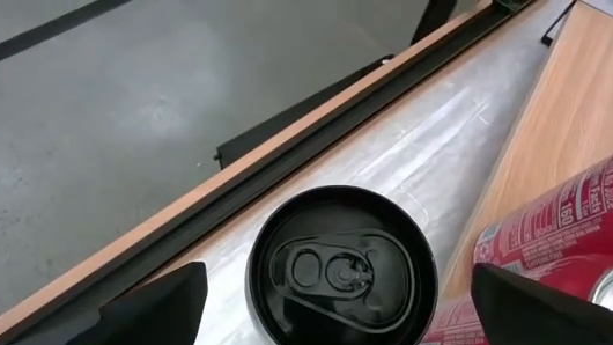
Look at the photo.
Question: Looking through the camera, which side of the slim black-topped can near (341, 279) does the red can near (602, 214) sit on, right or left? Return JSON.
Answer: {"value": "right"}

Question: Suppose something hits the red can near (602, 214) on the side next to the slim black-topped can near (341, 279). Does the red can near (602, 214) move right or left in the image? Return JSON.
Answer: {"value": "right"}

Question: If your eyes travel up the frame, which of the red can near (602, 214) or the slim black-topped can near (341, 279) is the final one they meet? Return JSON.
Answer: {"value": "the red can"}

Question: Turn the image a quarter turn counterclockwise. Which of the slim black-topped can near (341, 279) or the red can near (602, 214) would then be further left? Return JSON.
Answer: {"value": "the red can"}

